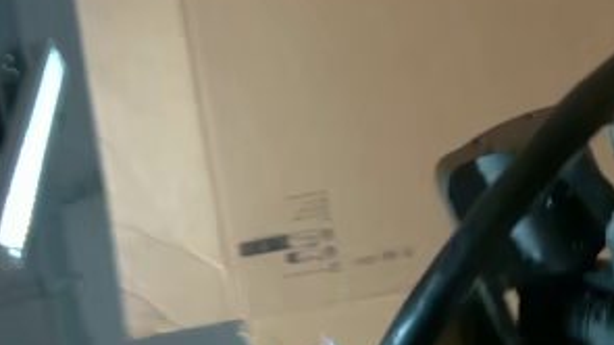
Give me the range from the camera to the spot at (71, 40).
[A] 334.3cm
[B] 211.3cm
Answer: A
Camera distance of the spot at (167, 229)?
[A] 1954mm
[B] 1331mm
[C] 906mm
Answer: C
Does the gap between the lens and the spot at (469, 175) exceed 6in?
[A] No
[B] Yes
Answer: B
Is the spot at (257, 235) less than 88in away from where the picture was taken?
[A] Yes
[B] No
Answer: A
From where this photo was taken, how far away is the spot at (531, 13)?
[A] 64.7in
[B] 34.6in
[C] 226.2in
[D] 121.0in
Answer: B
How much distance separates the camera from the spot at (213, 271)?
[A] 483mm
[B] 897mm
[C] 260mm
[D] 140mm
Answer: B
